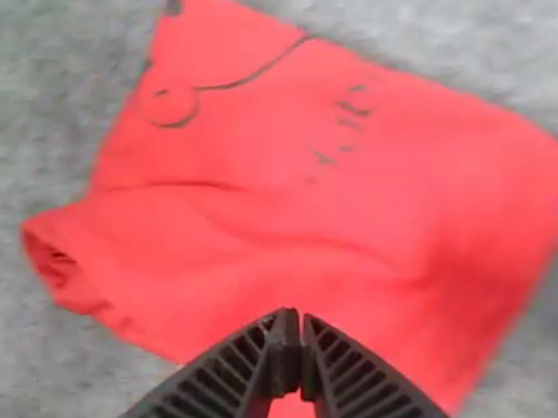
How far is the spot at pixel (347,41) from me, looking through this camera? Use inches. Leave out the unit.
10
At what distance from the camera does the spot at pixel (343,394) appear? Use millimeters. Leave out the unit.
102
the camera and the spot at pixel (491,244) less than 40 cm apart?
Yes
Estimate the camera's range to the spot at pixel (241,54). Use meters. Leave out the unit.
0.25
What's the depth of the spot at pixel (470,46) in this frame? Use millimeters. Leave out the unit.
243
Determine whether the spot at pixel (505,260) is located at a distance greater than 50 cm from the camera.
No
